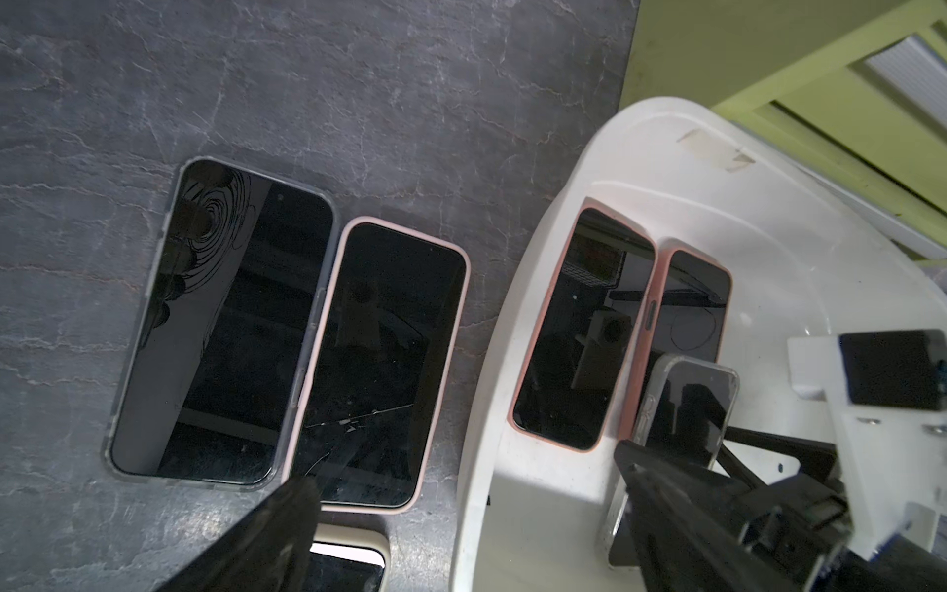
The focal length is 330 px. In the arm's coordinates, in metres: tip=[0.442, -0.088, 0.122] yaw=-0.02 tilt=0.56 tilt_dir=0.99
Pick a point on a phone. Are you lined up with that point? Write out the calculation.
Phone: pixel (373, 391)
Going straight down, the gripper lands at: (414, 391)
Error right in the picture: about -0.023 m
Error up in the picture: about 0.002 m
Picture right, in the arm's axes = (cos(yaw), sin(yaw)) = (cos(-0.02), sin(-0.02)) = (1.000, -0.020)
Picture up, in the arm's axes = (-sin(yaw), cos(yaw)) = (0.020, 1.000)
Move = error right * picture right + error up * picture up = -0.023 * (1.000, -0.020) + 0.002 * (0.020, 1.000) = (-0.023, 0.002) m
Target = tip + move = (0.442, -0.088) + (-0.023, 0.002) = (0.419, -0.086) m
Length of the move = sqrt((-0.023)^2 + 0.002^2) = 0.023 m
Lined up (within 0.02 m)? 0.023 >= 0.02, so no
